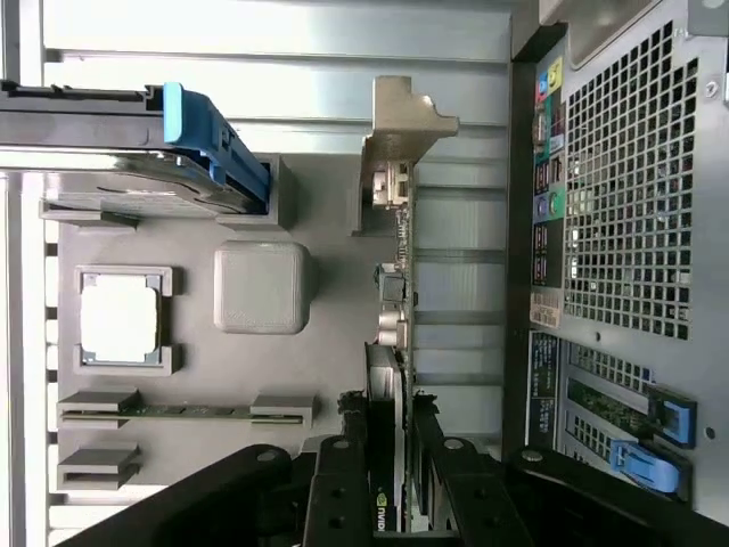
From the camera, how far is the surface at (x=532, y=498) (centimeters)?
9.6
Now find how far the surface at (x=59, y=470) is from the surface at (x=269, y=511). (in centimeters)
22.7
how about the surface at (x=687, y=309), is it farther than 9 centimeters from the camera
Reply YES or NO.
YES
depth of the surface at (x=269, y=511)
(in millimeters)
96
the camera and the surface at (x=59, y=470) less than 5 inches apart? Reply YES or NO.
NO
